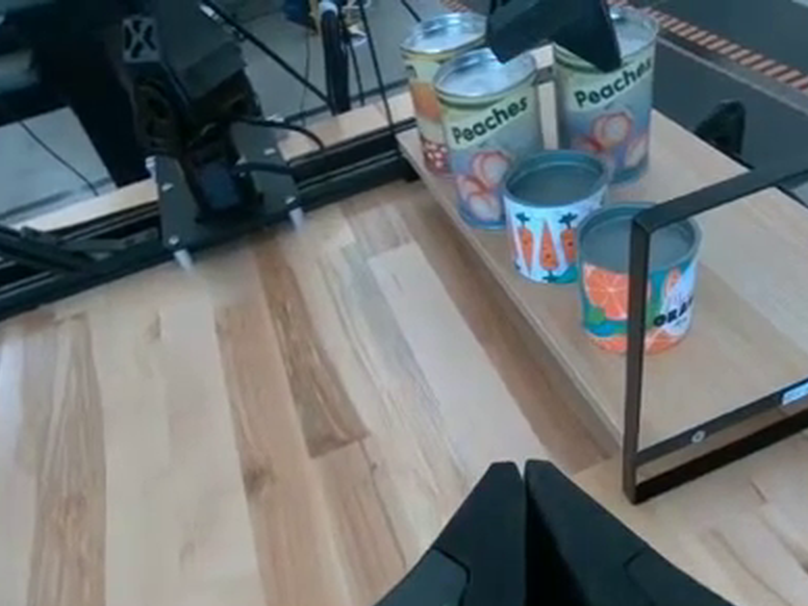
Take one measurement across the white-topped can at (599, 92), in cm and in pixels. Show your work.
True span ~ 6.3 cm
Edge pixels: (556, 90), (652, 96)
Span in the image = sqrt((652 - 556)**2 + (96 - 90)**2) = 96 px
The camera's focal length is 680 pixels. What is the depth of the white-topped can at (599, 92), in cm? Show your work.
Distance from the camera = focal length * true span / span in the image = 680 * 6.3 / 96 = 44.6 cm
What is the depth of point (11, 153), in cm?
297.4
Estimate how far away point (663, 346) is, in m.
0.37
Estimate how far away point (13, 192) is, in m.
2.67
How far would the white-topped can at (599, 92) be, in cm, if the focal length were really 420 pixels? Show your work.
Distance from the camera = focal length * true span / span in the image = 420 * 6.3 / 96 = 27.6 cm
